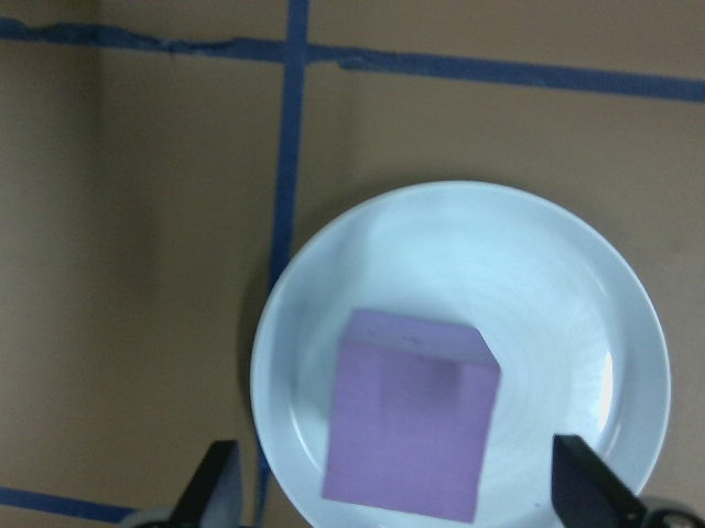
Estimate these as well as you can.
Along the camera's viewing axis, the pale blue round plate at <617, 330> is 0.237 m out.
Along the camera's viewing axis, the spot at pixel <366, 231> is 0.237 m out.
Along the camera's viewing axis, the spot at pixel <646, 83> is 0.228 m out.
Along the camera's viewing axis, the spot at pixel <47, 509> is 0.274 m out.
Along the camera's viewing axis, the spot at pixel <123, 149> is 0.249 m out.
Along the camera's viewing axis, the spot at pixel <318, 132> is 0.241 m out.
